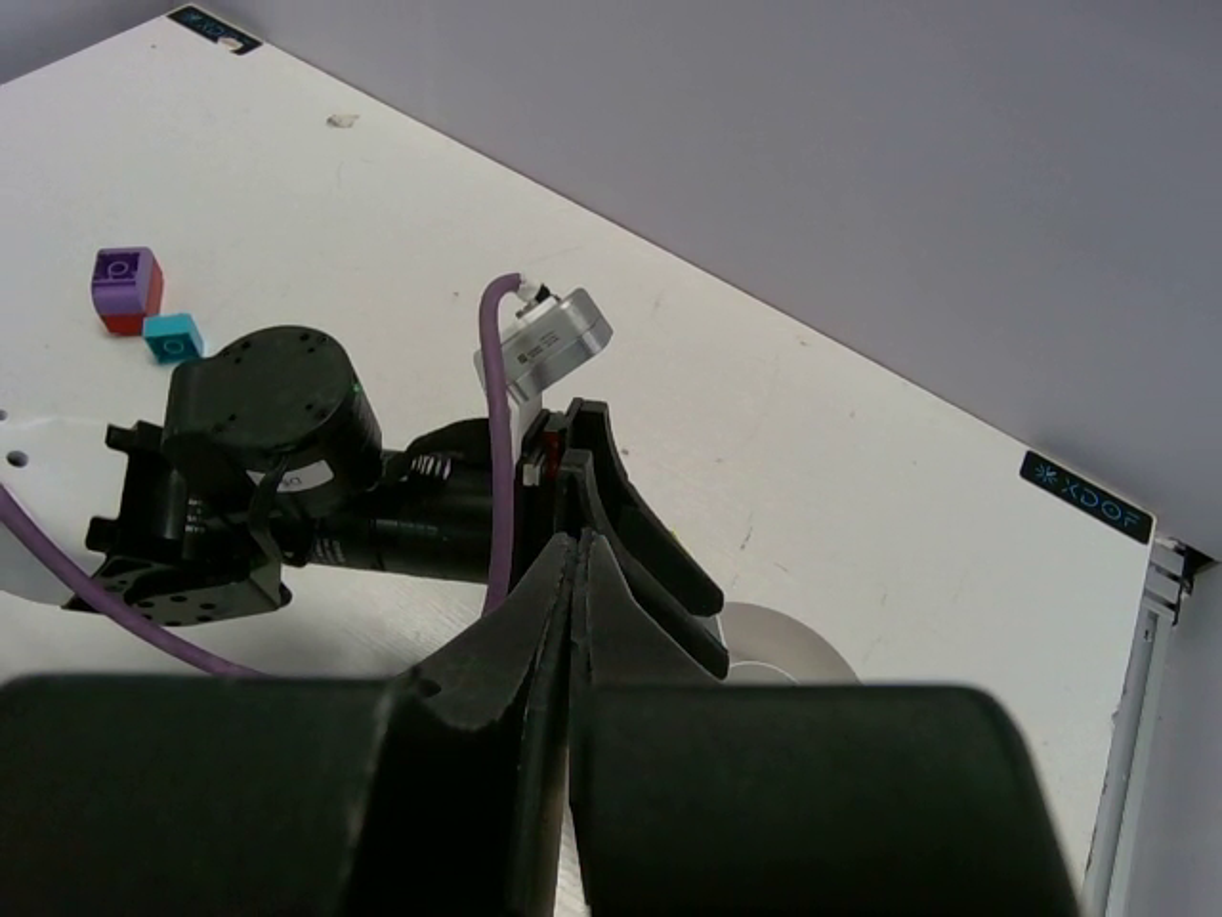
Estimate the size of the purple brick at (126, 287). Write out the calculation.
True span ≈ 6.6 cm
Opposite edges: (126, 249), (126, 335)
Span in the image = 335 − 249 = 86 px
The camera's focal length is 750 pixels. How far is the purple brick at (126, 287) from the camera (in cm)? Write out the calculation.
Depth = focal length × true span ÷ span in the image = 750 × 6.6 ÷ 86 = 57.6 cm
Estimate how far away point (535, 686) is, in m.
0.079
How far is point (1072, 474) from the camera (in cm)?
62.3
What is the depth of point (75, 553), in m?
0.282
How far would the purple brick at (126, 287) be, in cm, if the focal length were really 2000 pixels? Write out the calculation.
Depth = focal length × true span ÷ span in the image = 2000 × 6.6 ÷ 86 = 153.5 cm
